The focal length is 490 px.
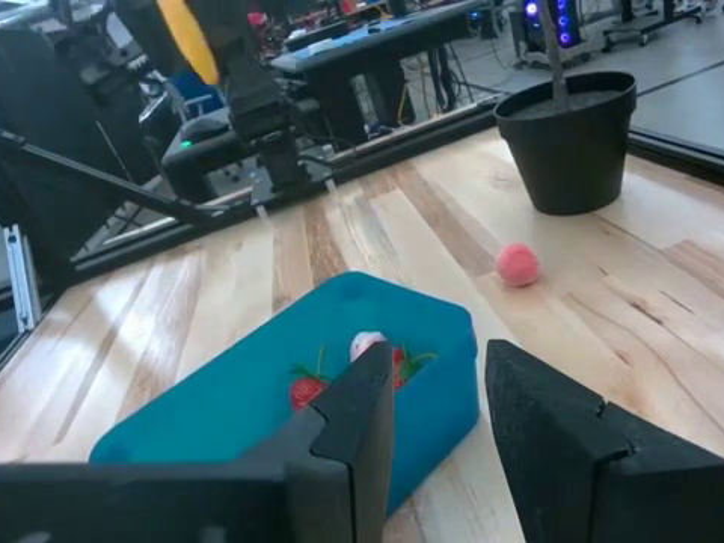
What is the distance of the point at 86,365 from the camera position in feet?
1.65

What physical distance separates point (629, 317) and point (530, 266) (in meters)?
0.08

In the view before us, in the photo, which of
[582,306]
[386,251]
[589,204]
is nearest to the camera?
[582,306]

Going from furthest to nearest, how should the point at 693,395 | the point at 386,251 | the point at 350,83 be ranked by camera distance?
1. the point at 350,83
2. the point at 386,251
3. the point at 693,395

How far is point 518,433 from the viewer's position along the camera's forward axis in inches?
3.23

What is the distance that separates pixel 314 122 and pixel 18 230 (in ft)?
2.00

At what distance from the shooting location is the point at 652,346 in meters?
0.28

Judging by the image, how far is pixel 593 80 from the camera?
448 mm

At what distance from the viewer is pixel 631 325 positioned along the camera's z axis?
0.30 metres

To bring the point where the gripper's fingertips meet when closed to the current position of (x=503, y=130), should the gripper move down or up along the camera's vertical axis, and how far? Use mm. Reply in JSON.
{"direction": "up", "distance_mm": 143}

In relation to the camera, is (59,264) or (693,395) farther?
(59,264)

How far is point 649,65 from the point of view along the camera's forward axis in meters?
3.48

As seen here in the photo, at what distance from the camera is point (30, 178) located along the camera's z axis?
26.71 inches

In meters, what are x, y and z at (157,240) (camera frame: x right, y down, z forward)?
(-0.298, -0.045, 0.739)

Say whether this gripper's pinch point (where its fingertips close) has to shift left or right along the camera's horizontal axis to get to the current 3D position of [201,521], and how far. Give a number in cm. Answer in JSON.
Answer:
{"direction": "left", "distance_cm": 3.0}

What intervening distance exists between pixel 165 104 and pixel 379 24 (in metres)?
0.74

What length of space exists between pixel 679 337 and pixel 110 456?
0.33 meters

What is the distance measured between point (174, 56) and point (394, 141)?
456 millimetres

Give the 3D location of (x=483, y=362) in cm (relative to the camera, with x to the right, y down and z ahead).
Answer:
(8.1, 6.0, 31.9)

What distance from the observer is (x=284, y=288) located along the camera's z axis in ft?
1.66

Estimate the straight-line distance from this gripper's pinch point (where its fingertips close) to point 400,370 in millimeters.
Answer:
199

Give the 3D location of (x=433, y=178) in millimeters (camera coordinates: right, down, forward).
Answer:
(94, -120, 632)

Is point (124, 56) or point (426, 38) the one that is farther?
point (426, 38)

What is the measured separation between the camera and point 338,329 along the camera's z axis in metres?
0.34

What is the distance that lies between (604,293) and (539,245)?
0.09m

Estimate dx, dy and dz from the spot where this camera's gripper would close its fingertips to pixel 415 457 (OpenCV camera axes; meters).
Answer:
(0.009, 0.074, 0.135)

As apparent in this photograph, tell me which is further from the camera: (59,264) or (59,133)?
(59,133)
